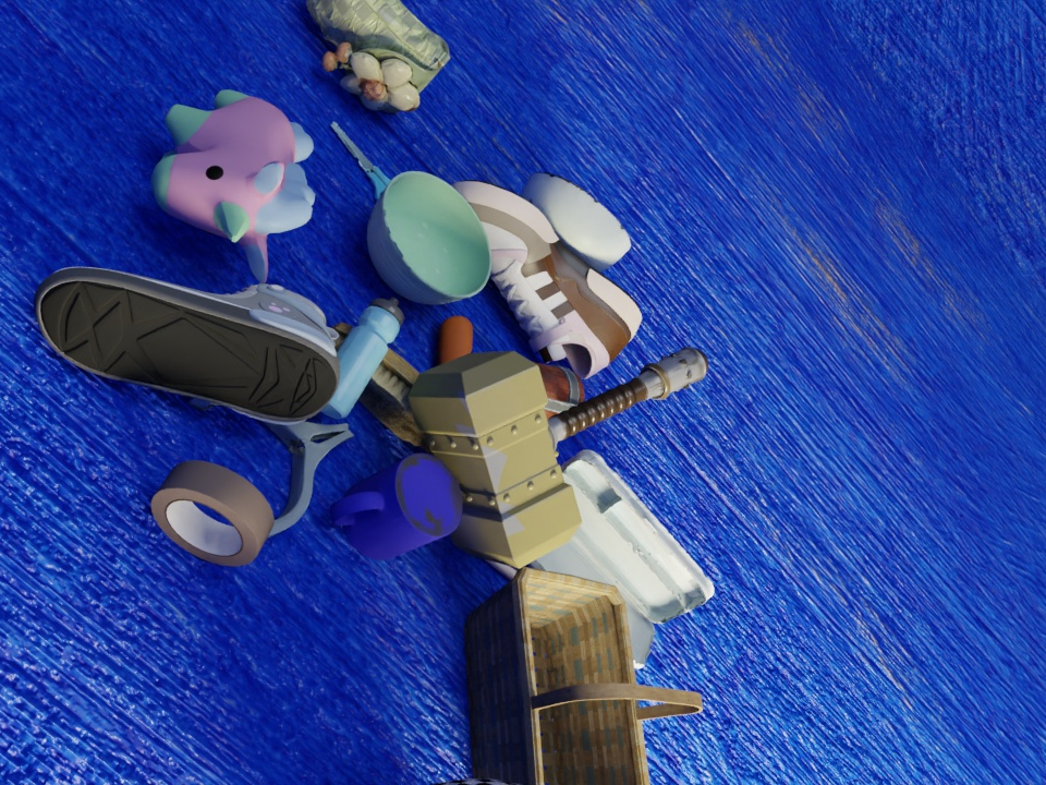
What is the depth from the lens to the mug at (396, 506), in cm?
91.8
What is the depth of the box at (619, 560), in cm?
105.3
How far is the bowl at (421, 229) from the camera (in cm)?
108.8
